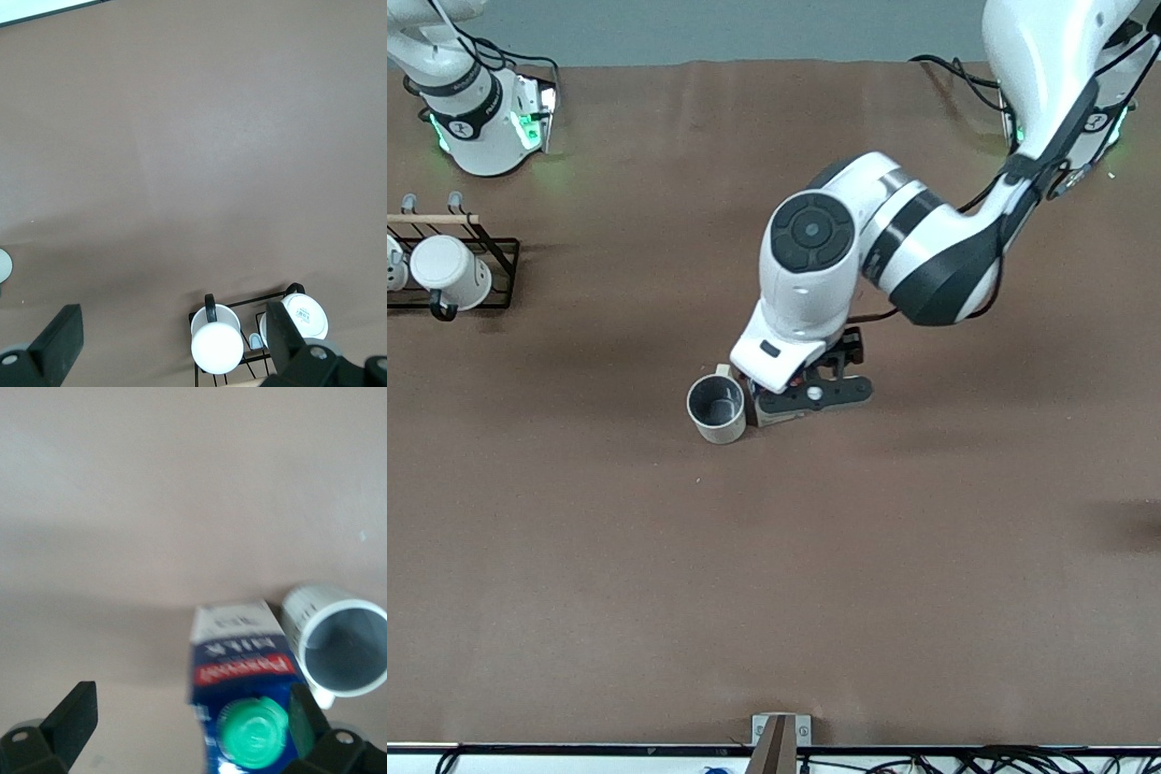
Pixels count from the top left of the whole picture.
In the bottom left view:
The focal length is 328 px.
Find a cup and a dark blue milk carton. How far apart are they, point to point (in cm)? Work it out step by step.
Cup: at (344, 638), depth ≈ 33.4 cm
Dark blue milk carton: at (238, 670), depth ≈ 21.9 cm
Offset across the image ≈ 11.8 cm
Depth offset = 33.4 - 21.9 = 11.5 cm
Straight-line distance = sqrt(offset across the image^2 + depth offset^2) = sqrt(11.8^2 + 11.5^2) = 16.5 cm
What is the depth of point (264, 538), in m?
0.34
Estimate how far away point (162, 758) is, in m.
0.39
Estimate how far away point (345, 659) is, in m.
0.31
